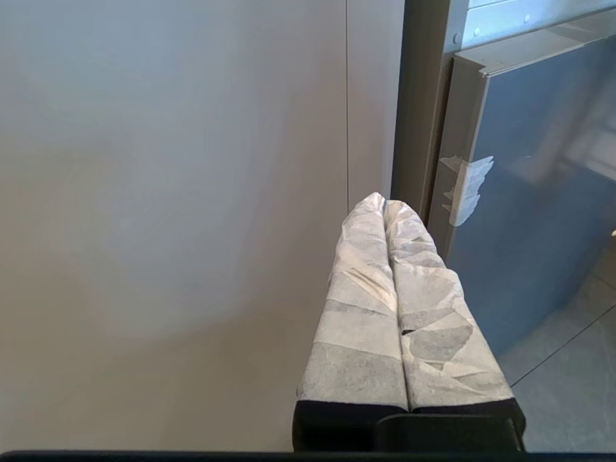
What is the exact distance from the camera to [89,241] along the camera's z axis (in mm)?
354

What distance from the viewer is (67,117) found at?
29.5cm

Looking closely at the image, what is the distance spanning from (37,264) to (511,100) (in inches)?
17.93

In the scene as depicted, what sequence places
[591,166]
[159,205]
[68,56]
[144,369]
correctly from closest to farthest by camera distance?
[68,56], [159,205], [144,369], [591,166]

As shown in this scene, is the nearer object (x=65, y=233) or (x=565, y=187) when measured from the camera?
(x=65, y=233)

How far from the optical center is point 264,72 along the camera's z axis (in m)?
0.34

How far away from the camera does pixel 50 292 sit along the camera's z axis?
1.196 feet

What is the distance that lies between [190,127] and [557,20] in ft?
1.49

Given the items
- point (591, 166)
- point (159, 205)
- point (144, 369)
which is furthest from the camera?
point (591, 166)

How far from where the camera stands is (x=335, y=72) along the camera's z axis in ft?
1.24

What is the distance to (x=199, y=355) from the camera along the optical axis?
1.694 feet

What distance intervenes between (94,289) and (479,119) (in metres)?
0.39

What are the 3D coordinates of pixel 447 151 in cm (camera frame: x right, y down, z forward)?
(16.0, -9.1, 46.3)

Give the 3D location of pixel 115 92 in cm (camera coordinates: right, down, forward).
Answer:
(-13.2, -9.6, 30.0)

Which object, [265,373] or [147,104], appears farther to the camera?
[265,373]

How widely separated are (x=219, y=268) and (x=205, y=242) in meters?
0.04

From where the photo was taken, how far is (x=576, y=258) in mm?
869

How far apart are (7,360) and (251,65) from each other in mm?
331

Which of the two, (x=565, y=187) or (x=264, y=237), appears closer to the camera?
(x=264, y=237)

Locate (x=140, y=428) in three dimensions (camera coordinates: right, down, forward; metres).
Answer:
(-0.215, 0.255, 0.551)

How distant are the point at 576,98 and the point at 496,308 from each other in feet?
1.41

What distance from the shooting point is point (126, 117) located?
31.3 cm

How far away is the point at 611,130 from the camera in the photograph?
0.58 meters
